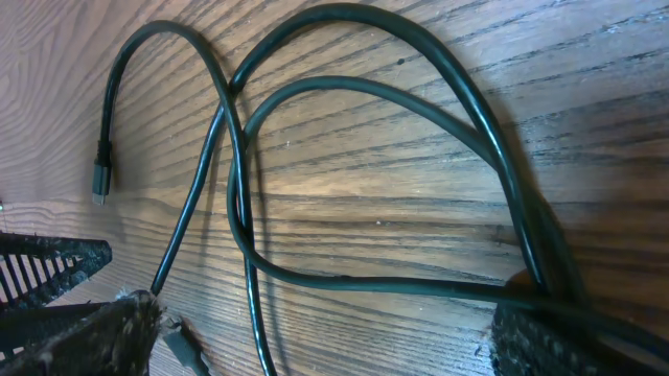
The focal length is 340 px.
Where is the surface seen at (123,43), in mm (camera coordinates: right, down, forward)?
(-117, -81, 189)

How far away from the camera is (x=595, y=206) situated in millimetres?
81

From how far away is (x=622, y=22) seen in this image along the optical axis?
0.073 meters

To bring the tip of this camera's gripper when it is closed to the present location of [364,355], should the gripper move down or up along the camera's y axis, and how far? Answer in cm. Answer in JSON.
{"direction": "down", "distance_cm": 3.0}

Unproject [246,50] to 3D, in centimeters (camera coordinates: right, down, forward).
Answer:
(-3.5, -5.5, 13.7)

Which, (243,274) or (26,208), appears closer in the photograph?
(243,274)

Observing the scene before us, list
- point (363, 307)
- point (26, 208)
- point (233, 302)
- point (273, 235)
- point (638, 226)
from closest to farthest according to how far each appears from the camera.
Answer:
point (638, 226) < point (363, 307) < point (273, 235) < point (233, 302) < point (26, 208)

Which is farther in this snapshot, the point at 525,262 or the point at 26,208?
the point at 26,208

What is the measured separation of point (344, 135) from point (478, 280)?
6.2cm

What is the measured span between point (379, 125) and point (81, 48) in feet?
0.732

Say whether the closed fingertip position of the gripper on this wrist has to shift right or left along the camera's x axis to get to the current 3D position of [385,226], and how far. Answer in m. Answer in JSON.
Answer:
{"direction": "right", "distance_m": 0.018}

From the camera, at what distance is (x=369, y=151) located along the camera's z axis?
11.3cm

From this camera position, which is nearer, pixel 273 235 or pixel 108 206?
pixel 273 235

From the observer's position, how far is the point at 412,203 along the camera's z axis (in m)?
0.107

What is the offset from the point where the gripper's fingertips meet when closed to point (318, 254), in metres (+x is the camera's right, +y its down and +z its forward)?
(-0.005, -0.008, 0.038)

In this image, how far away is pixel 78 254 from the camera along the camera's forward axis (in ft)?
0.681

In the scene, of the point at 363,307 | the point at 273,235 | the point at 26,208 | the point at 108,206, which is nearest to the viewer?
the point at 363,307

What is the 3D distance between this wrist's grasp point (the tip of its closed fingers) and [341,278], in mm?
33

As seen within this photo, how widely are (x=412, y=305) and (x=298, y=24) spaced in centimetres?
10.4

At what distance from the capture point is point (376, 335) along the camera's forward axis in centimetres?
12.4

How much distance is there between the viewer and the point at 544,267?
8.5 centimetres

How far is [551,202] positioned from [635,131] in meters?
0.023

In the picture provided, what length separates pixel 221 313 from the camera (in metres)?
0.179

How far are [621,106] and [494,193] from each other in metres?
0.033

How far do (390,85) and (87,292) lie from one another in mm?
320

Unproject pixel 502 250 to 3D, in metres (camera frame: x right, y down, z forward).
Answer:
(0.048, 0.018, 0.094)

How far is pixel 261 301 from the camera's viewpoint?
158 millimetres
